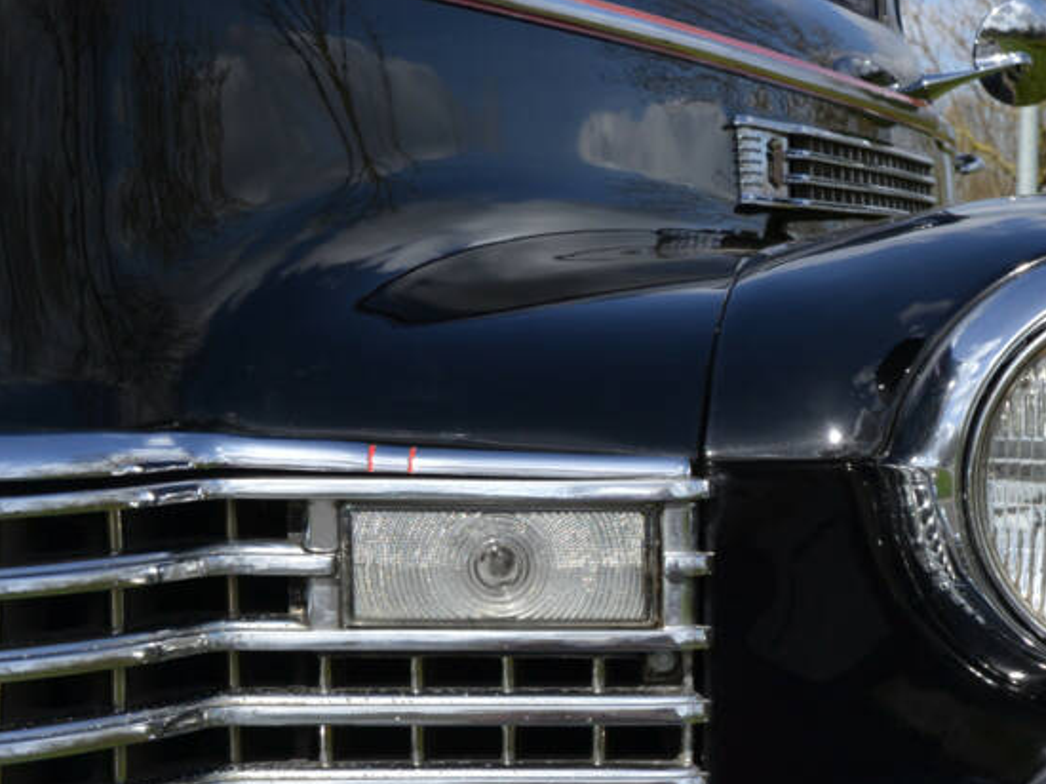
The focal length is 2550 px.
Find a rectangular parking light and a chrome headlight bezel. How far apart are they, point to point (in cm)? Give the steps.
Rectangular parking light: at (501, 568), depth ~ 117.1 cm
Chrome headlight bezel: at (1039, 324), depth ~ 115.8 cm
Offset across the image ~ 27.0 cm
Depth offset = 117.1 - 115.8 = 1.3 cm
Distance = sqrt(offset across the image**2 + depth offset**2) = sqrt(27.0**2 + 1.3**2) = 27.0 cm
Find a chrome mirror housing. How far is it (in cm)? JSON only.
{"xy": [1010, 56], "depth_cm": 223.9}
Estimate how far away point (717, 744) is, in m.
1.19
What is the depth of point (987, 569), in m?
1.16
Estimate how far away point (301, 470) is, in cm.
115.8
